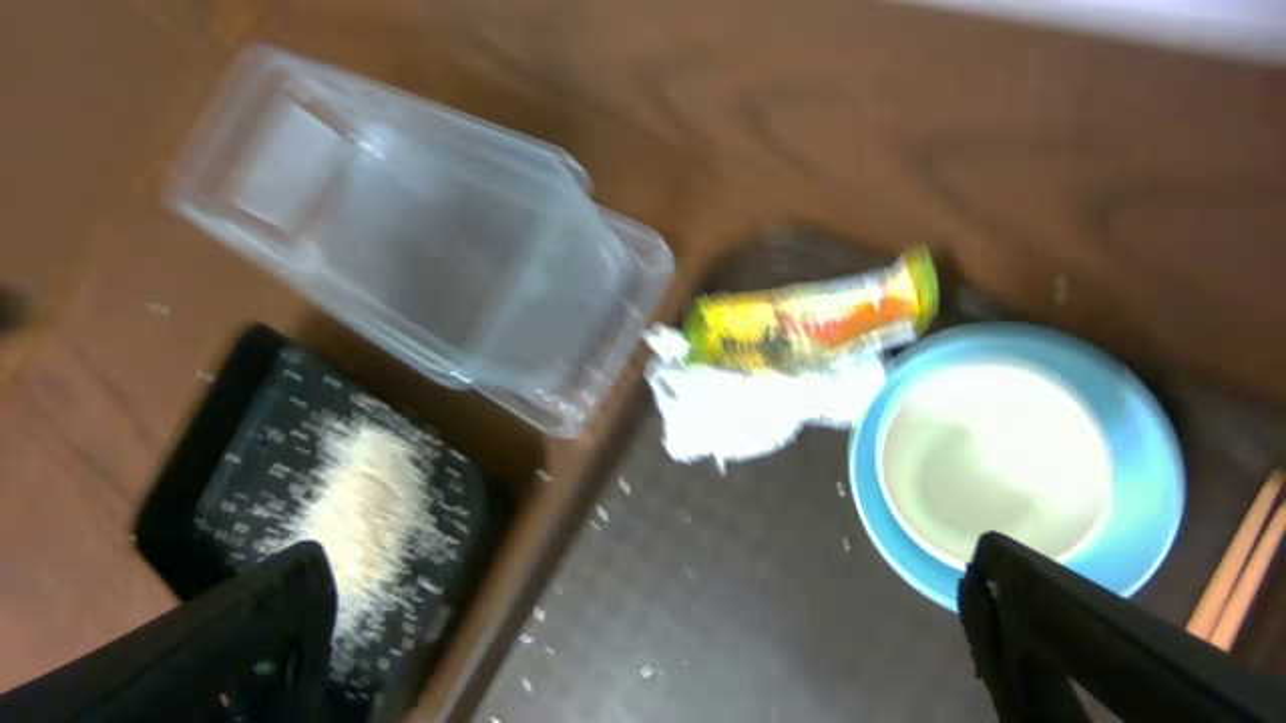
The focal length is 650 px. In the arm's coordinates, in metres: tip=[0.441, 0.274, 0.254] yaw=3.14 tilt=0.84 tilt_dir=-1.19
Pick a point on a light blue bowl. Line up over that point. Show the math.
Light blue bowl: at (1118, 561)
Where the gripper would land: (839, 589)
Error right in the picture ≈ 0.110 m
Error up in the picture ≈ 0.011 m
Picture right, in the arm's axes = (cos(yaw), sin(yaw)) = (cos(3.14), sin(3.14)) = (-1.000, 0.002)
Picture up, in the arm's axes = (-sin(yaw), cos(yaw)) = (-0.002, -1.000)
Move = error right × picture right + error up × picture up = 0.110 × (-1.000, 0.002) + 0.011 × (-0.002, -1.000) = (-0.110, -0.011) m
Goal = tip + move = (0.441, 0.274) + (-0.110, -0.011) = (0.331, 0.263) m
Length of the move = √((-0.110)² + (-0.011)²) = 0.111 m
Already lined up (within 0.02 m)? 0.111 ≥ 0.02, so no
